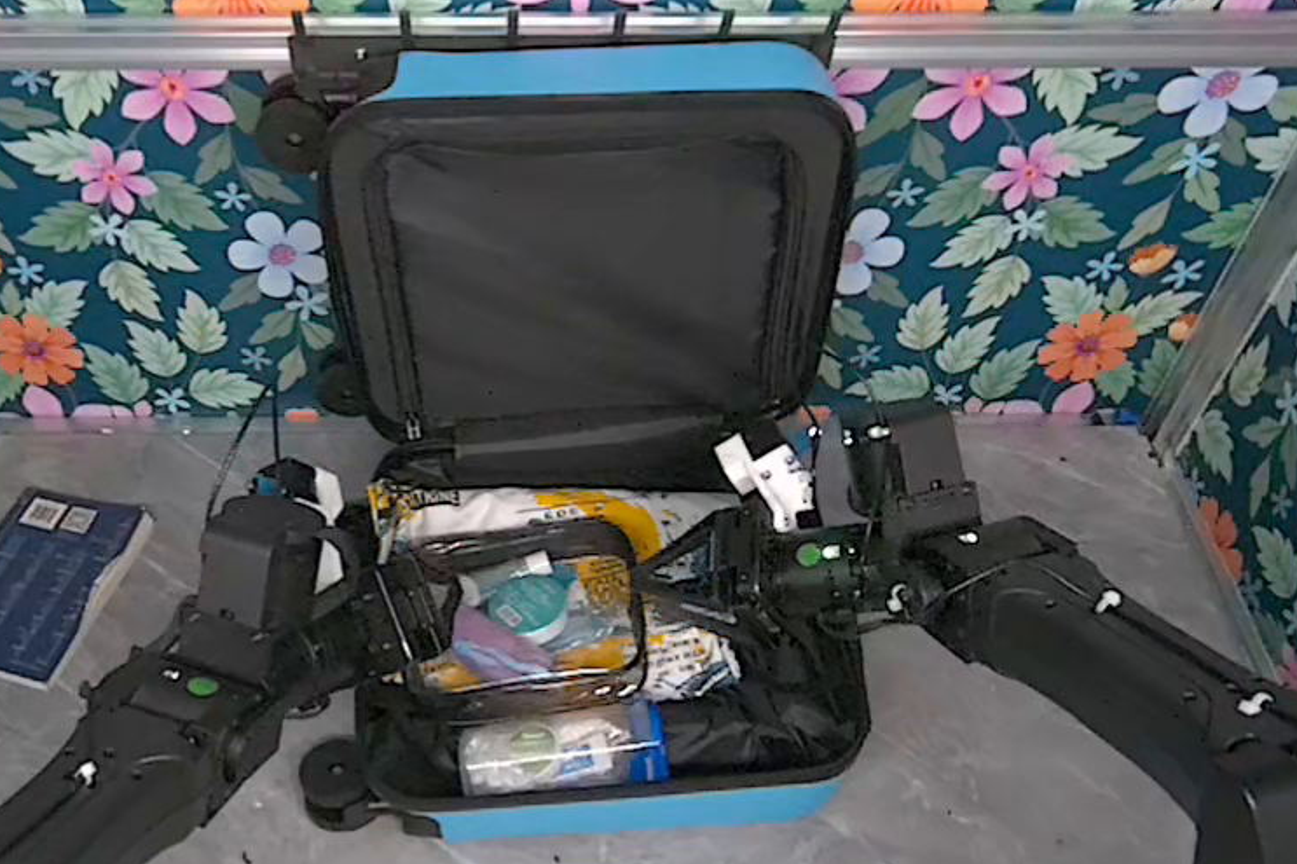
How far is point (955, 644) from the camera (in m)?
0.69
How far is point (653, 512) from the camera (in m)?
1.03
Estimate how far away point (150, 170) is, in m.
1.05
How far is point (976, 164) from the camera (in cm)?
104.4
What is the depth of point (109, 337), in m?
1.18
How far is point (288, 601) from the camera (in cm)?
68.2
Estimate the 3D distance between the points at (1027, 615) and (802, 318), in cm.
41.4
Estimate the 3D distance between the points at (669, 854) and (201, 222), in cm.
64.4
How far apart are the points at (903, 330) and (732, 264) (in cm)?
30.0
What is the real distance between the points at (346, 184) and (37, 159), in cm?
32.2
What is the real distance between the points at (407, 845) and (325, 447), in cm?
42.0
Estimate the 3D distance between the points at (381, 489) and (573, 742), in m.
0.25
